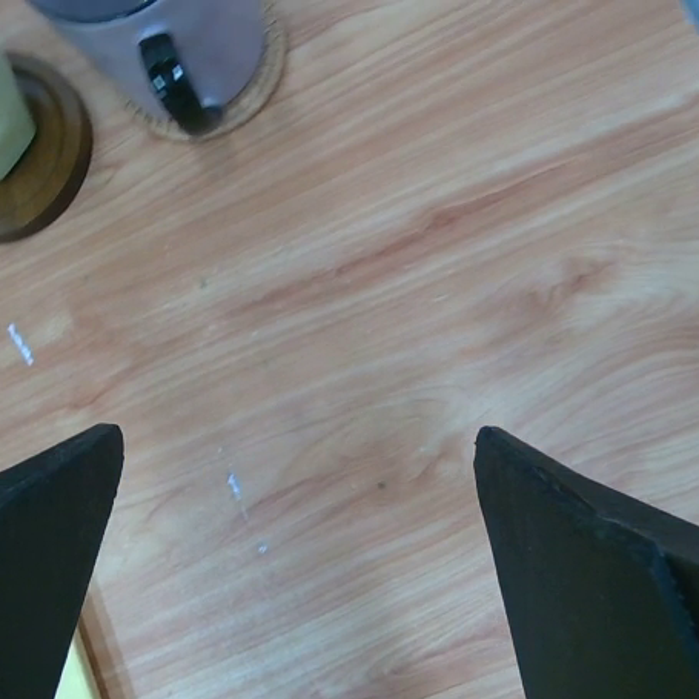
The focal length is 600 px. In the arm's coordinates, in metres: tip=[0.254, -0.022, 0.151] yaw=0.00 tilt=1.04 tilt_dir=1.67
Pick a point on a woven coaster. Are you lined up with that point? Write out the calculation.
Woven coaster: pixel (245, 106)
Going straight down, the gripper lands at: (356, 452)
Offset right in the picture ≈ -0.055 m
Offset up in the picture ≈ 0.178 m
Picture right, in the arm's axes = (cos(yaw), sin(yaw)) = (cos(0.00), sin(0.00)) = (1.000, 0.000)
Picture up, in the arm's axes = (-sin(yaw), cos(yaw)) = (0.000, 1.000)
Move = offset right × picture right + offset up × picture up = -0.055 × (1.000, 0.000) + 0.178 × (0.000, 1.000) = (-0.055, 0.178) m
New position = tip + move = (0.254, -0.022) + (-0.055, 0.178) = (0.199, 0.156) m
Distance to move = √((-0.055)² + 0.178²) = 0.186 m
Lined up (within 0.02 m)? 0.186 ≥ 0.02, so no
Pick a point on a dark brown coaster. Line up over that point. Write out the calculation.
Dark brown coaster: pixel (6, 211)
Going straight down, the gripper lands at: (356, 452)
Offset right in the picture ≈ -0.187 m
Offset up in the picture ≈ 0.130 m
Picture right, in the arm's axes = (cos(yaw), sin(yaw)) = (cos(0.00), sin(0.00)) = (1.000, 0.000)
Picture up, in the arm's axes = (-sin(yaw), cos(yaw)) = (0.000, 1.000)
Move = offset right × picture right + offset up × picture up = -0.187 × (1.000, 0.000) + 0.130 × (0.000, 1.000) = (-0.187, 0.130) m
New position = tip + move = (0.254, -0.022) + (-0.187, 0.130) = (0.067, 0.108) m
Distance to move = √((-0.187)² + 0.130²) = 0.228 m
Lined up already (within 0.02 m)? 0.228 ≥ 0.02, so no
